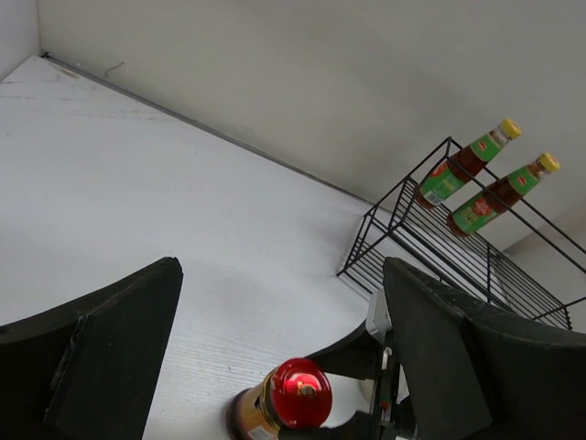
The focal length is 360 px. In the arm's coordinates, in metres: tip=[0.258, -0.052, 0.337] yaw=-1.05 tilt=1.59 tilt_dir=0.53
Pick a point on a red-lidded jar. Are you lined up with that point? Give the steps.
Red-lidded jar: pixel (294, 398)
Going straight down, the gripper lands at: (139, 422)
Gap right in the image: about 0.116 m
Gap up in the image: about 0.009 m
Image right, in the arm's axes = (cos(yaw), sin(yaw)) = (cos(-1.05), sin(-1.05)) = (0.498, -0.867)
Image up, in the arm's axes = (-sin(yaw), cos(yaw)) = (0.867, 0.498)
Move = gap right * image right + gap up * image up = 0.116 * (0.498, -0.867) + 0.009 * (0.867, 0.498) = (0.066, -0.096) m
New position = tip + move = (0.258, -0.052) + (0.066, -0.096) = (0.324, -0.148) m
Distance to move = sqrt(0.066^2 + (-0.096)^2) = 0.116 m
Lined up (within 0.02 m)? 0.116 >= 0.02, so no
